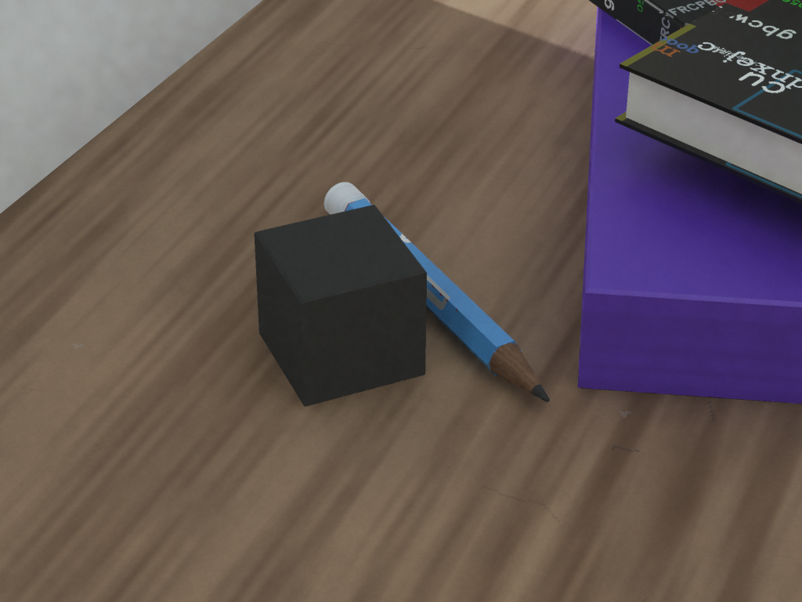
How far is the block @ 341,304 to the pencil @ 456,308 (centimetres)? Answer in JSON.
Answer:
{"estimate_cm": 3.7}
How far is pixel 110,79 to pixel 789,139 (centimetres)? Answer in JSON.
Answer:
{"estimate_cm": 18.8}
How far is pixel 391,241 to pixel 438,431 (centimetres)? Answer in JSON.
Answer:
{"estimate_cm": 4.2}
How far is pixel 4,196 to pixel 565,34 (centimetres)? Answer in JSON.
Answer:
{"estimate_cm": 17.2}
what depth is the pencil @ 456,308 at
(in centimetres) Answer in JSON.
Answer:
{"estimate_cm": 41.2}
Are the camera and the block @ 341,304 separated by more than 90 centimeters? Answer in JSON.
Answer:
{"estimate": false}
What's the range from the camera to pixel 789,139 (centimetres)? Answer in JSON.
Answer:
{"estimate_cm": 38.8}
